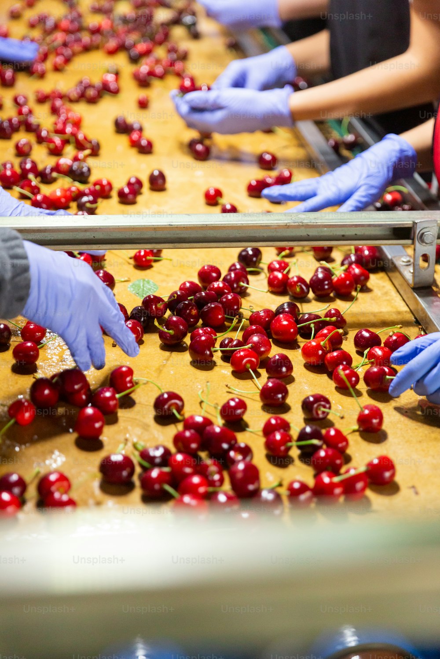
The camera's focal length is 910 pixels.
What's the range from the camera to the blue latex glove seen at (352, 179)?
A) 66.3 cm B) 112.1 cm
B

